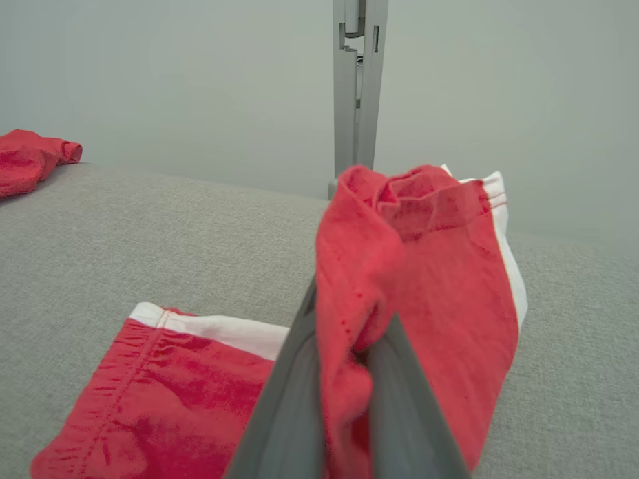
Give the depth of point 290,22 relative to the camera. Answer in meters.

0.524 m.

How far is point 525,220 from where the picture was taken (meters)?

0.593 m.

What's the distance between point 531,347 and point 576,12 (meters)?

0.451 m.

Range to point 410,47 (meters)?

0.493 m.

